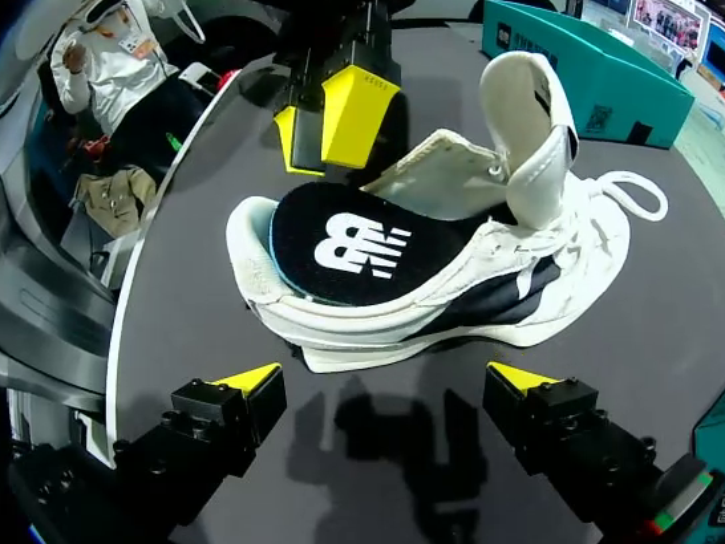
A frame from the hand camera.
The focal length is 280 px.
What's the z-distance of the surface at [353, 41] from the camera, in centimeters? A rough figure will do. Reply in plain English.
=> From where the picture was taken, the surface at [353, 41] is about 8 centimeters away.
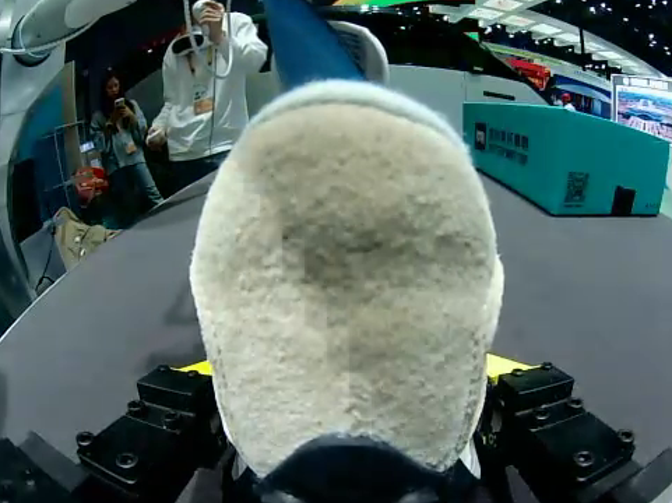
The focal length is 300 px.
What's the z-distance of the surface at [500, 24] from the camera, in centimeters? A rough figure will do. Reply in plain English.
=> From where the picture was taken, the surface at [500, 24] is about 310 centimeters away.
